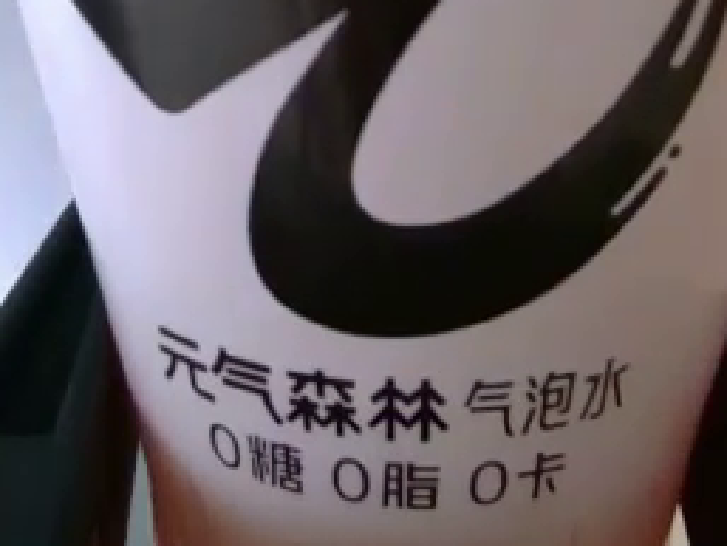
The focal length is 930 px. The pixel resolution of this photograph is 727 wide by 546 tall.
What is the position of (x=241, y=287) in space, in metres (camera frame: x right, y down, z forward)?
(-0.009, 0.001, 0.072)

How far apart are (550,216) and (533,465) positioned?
0.02m

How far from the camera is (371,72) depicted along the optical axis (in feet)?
0.20

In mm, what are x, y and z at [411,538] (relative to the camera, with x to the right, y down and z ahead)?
(4, 23, 83)

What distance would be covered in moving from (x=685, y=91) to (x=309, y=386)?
3.6 cm

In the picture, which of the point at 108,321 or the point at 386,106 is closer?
the point at 386,106

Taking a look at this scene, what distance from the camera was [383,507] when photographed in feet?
0.27

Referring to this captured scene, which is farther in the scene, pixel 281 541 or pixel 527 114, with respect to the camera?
pixel 281 541

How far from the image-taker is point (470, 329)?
7.1 cm

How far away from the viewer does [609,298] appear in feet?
0.24

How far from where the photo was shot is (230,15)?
0.06 meters

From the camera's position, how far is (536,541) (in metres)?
0.09

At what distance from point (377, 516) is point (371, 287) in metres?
0.02

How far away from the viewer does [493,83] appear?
0.200ft

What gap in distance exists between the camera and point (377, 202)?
0.07 metres
